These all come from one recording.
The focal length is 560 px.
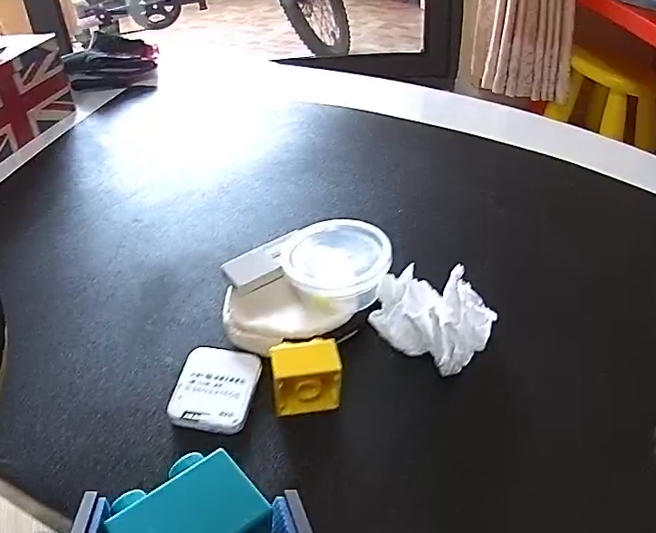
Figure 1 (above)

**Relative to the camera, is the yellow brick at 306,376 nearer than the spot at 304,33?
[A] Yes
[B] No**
A

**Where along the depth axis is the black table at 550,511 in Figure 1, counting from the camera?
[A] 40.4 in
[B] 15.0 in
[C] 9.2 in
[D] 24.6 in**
C

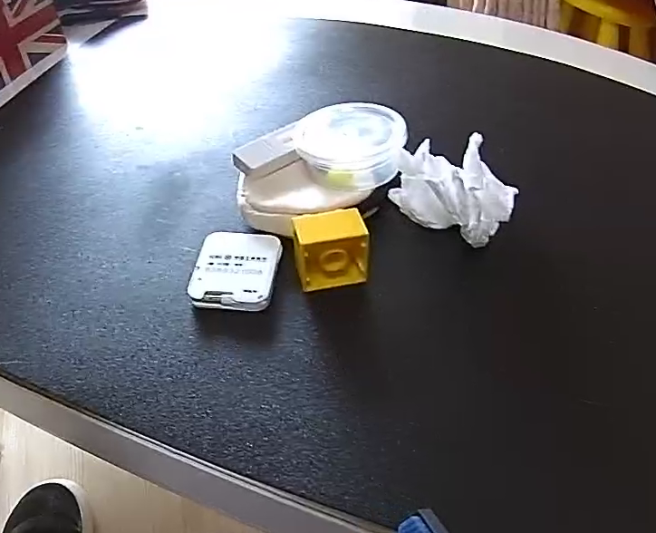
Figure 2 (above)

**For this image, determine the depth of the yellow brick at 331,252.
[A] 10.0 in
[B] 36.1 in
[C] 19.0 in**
A

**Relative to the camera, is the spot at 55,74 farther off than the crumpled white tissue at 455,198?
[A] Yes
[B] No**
A

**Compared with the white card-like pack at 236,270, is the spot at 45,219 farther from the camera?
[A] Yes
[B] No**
A

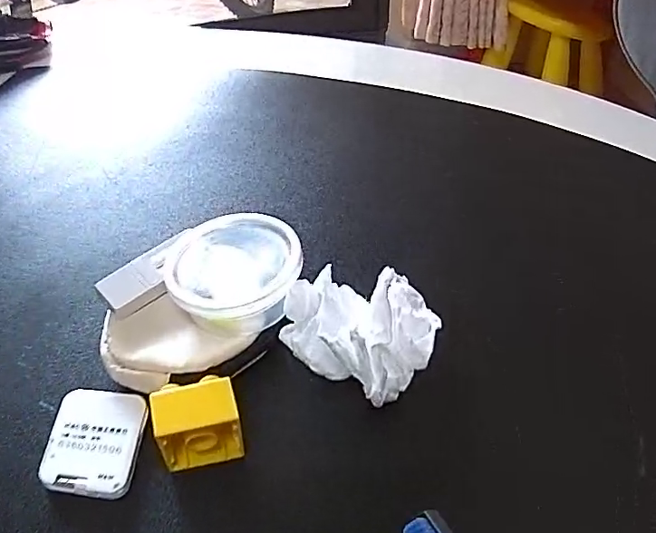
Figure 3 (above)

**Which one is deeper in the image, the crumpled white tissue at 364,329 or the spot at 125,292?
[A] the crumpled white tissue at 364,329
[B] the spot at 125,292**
B

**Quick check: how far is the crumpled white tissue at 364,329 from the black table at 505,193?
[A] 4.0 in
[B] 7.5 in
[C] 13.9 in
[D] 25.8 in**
B

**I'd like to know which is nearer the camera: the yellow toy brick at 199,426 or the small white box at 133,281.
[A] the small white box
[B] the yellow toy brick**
B

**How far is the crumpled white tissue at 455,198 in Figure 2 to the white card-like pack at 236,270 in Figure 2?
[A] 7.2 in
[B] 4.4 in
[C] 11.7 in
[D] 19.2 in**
B

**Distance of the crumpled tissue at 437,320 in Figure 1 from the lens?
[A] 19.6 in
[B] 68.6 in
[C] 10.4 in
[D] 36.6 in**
C

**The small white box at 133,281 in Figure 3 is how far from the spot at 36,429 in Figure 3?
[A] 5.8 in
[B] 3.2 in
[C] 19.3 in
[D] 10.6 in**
B

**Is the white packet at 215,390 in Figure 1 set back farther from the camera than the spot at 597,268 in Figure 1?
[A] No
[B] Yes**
A

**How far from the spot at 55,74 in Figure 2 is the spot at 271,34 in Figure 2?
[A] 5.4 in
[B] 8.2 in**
B

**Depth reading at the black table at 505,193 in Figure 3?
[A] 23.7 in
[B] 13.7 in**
B

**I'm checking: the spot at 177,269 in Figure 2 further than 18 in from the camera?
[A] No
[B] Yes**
A

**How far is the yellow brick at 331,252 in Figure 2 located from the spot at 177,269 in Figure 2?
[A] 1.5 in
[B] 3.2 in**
B

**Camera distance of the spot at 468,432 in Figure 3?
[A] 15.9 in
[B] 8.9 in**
B

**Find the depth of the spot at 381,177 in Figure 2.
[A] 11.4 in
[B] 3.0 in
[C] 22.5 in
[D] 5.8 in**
A

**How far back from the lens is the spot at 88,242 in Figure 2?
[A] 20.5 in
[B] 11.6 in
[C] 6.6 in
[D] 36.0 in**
B

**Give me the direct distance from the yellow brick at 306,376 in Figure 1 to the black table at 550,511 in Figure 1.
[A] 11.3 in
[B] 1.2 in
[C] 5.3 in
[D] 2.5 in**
C

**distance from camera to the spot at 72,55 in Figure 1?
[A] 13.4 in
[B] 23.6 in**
B

